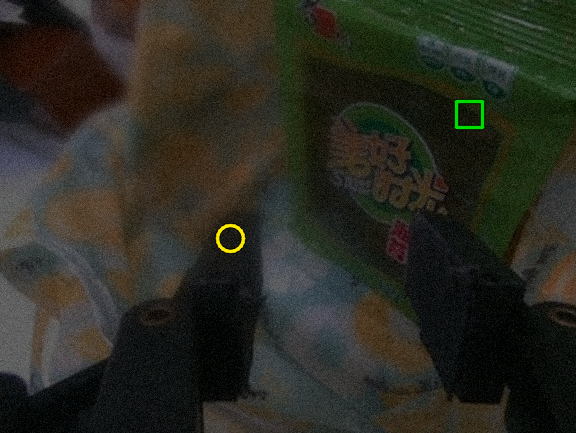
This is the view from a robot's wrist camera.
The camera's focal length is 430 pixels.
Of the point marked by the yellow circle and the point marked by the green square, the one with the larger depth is the point marked by the green square.
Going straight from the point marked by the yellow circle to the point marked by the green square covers 2.9 inches.
